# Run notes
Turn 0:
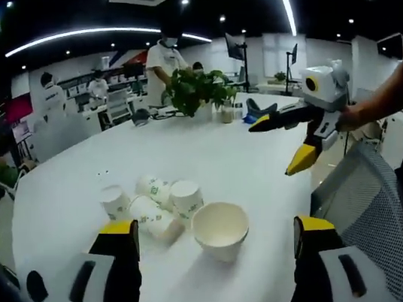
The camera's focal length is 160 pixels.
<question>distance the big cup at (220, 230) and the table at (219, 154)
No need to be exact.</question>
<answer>Roughly 362 mm.</answer>
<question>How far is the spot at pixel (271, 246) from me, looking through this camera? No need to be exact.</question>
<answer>Its depth is about 222 mm.</answer>
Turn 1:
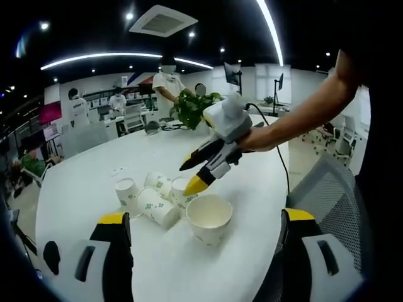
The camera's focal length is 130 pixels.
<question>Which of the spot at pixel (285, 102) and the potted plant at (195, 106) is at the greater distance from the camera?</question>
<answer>The spot at pixel (285, 102) is farther.</answer>
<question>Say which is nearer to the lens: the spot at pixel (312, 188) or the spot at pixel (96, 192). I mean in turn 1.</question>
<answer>The spot at pixel (312, 188) is in front.</answer>
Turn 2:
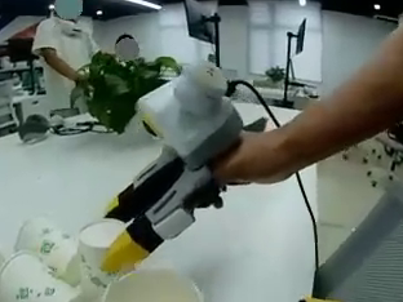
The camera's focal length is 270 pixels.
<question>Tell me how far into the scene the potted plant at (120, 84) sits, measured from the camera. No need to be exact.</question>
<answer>It's roughly 739 mm from the lens.</answer>
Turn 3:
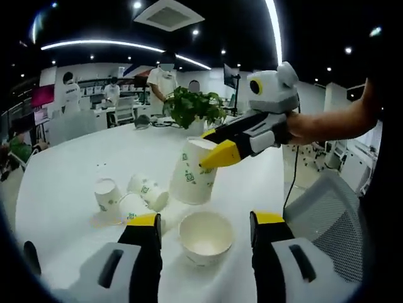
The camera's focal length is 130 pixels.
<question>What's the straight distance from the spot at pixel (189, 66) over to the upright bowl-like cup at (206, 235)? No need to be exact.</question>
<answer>6837 mm or so.</answer>
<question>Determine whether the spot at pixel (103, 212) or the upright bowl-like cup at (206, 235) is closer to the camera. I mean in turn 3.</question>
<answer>The closer one is the upright bowl-like cup at (206, 235).</answer>
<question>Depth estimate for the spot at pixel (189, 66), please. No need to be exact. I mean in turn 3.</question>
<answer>About 5503 mm from the camera.</answer>
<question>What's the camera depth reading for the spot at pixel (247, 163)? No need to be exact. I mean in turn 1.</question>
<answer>The depth is 523 mm.</answer>
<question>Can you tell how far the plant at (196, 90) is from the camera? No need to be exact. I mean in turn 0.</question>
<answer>The plant at (196, 90) sits about 739 mm away.</answer>
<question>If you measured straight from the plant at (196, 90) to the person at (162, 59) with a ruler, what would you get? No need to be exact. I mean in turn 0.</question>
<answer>Approximately 928 mm.</answer>
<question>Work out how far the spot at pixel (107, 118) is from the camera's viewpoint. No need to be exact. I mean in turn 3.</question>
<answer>Roughly 2228 mm.</answer>
